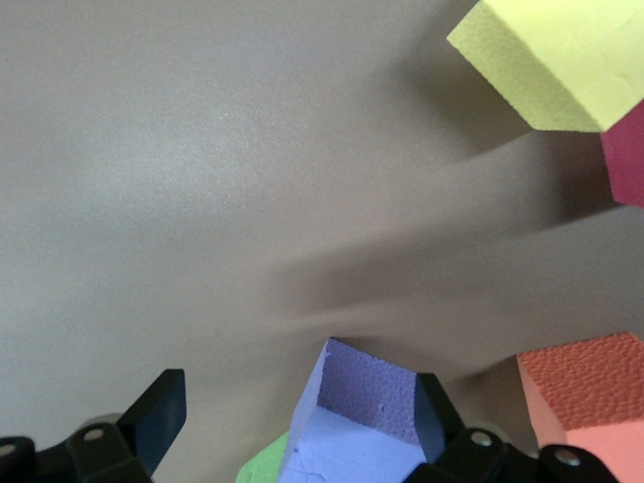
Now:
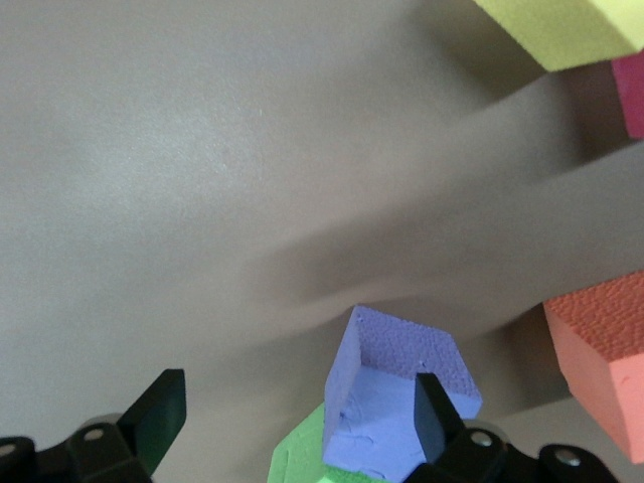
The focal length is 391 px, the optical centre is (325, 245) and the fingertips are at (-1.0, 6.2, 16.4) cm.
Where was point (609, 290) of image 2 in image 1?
[583, 351]
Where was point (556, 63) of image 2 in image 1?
[539, 124]
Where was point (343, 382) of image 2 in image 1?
[303, 417]
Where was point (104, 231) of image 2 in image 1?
[101, 232]
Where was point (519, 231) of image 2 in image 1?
[497, 282]
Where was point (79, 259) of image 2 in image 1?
[74, 259]
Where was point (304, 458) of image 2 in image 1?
out of view
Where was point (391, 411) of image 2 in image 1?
[344, 452]
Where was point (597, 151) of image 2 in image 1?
[579, 211]
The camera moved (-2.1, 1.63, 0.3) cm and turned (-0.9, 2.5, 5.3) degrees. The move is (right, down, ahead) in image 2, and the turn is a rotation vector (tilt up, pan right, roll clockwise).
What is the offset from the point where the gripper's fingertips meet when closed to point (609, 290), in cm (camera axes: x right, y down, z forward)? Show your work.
In image 1: (583, 351)
Lens distortion: small
Without the rotation = (583, 351) rotated by (0.9, -2.5, -5.3) degrees = (566, 319)
Shift in x = 566 − 609 = -43 px
Pixels from centre = 566 − 325 = 241 px
Depth = (focal length × move right − pixels from centre × move ahead) ÷ shift = (391 × (-2.1) − 241 × 0.3) ÷ (-43) = (-821.1 − 72.3) ÷ (-43) = -893.4 ÷ (-43) = 20.8 cm
Right of the camera ≈ 15.3 cm
Down from the camera ≈ 2.4 cm
Offset = (right, down, depth) − fingertips = (15.3, 2.4, 20.8) − (-1.0, 6.2, 16.4) = (16.3, -3.8, 4.4) cm
Would closing now pinch that exact spot? no
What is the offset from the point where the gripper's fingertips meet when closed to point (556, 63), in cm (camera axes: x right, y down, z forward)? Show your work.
In image 1: (539, 124)
Lens distortion: small
Without the rotation = (539, 124) rotated by (0.9, -2.5, -5.3) degrees = (506, 102)
Shift in x = 506 − 556 = -50 px
Pixels from centre = 506 − 325 = 181 px
Depth = (focal length × move right − pixels from centre × move ahead) ÷ shift = (391 × (-2.1) − 181 × 0.3) ÷ (-50) = (-821.1 − 54.3) ÷ (-50) = -875.4 ÷ (-50) = 17.5 cm
Right of the camera ≈ 10.5 cm
Down from the camera ≈ -8.2 cm
Offset = (right, down, depth) − fingertips = (10.5, -8.2, 17.5) − (-1.0, 6.2, 16.4) = (11.5, -14.4, 1.1) cm
Would closing now pinch that exact spot? no
